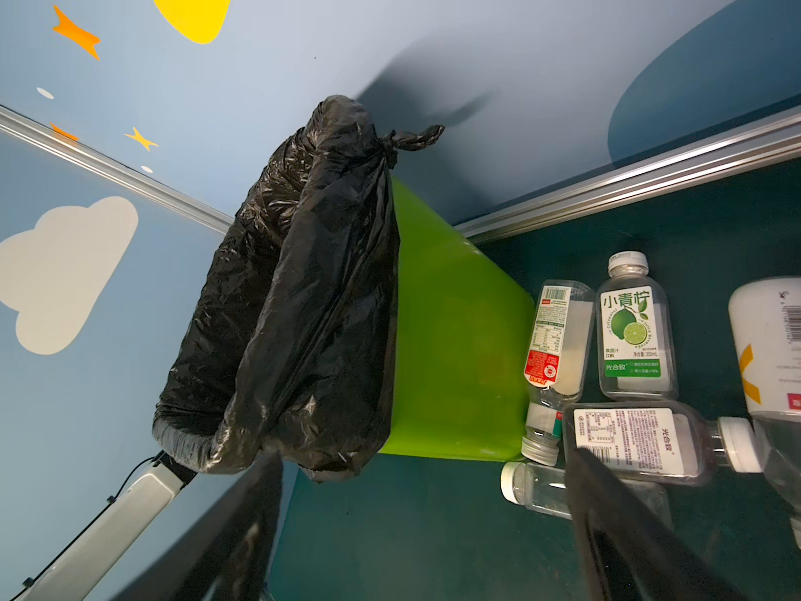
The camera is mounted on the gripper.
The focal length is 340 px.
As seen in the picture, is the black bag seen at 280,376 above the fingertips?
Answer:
Yes.
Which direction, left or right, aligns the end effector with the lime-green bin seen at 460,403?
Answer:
The answer is right.
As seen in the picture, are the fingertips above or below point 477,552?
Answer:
The fingertips appear above point 477,552 in the picture.
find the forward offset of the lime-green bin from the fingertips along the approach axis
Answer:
Close to 0.189 m.
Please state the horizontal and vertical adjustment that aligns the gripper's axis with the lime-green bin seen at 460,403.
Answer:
Shift 0.049 m to the right and 0.174 m down.
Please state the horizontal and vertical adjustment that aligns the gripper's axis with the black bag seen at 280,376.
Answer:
The alignment correction needed for the black bag seen at 280,376 in the gripper frame is 0.079 m to the left and 0.055 m down.
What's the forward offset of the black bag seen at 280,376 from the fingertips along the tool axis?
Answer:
I'd say 0.096 m.
